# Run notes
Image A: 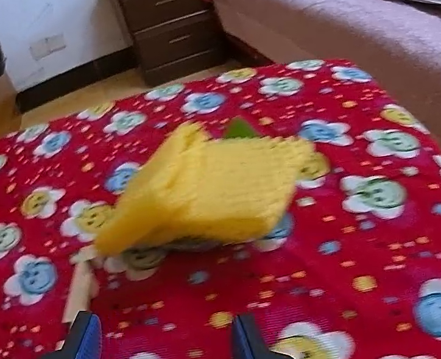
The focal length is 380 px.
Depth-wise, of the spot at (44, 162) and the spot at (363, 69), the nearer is the spot at (44, 162).
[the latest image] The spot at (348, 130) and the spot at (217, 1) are 1461 millimetres apart.
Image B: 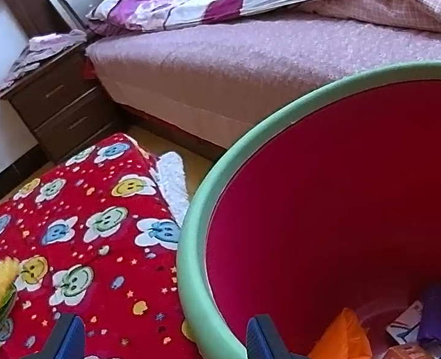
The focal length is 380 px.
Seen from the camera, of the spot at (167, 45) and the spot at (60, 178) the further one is the spot at (167, 45).
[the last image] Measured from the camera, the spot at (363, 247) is 320 millimetres away.
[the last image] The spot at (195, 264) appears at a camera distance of 173 millimetres.
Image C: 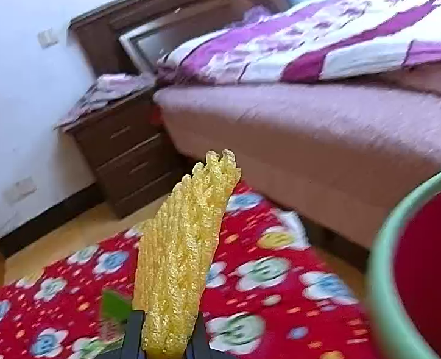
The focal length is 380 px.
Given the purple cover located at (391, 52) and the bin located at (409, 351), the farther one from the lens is the purple cover.
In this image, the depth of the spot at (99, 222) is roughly 1826 millimetres.
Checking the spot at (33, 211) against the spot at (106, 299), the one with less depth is the spot at (106, 299).
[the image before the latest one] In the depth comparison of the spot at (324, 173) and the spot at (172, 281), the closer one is the spot at (172, 281).
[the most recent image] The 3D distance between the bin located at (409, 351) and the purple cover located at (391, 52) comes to 858 millimetres.
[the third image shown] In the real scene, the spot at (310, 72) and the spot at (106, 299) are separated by 971 millimetres, point to point.
